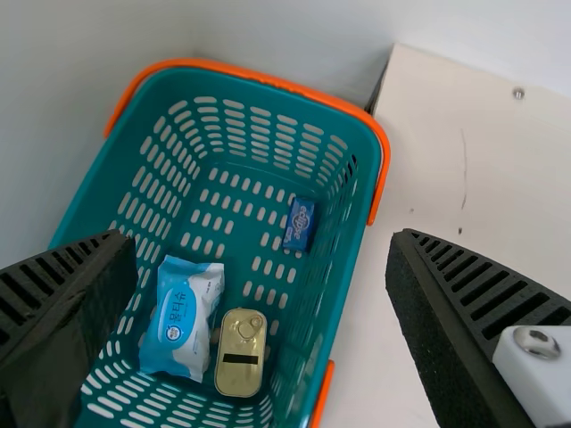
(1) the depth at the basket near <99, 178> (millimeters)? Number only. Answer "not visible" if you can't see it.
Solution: 323
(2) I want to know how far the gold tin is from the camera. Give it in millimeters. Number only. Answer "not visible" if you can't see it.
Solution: 425
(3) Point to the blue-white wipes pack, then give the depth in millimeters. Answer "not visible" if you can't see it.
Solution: <181, 316>, 426 mm
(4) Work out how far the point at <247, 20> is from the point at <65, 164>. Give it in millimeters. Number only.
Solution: 311
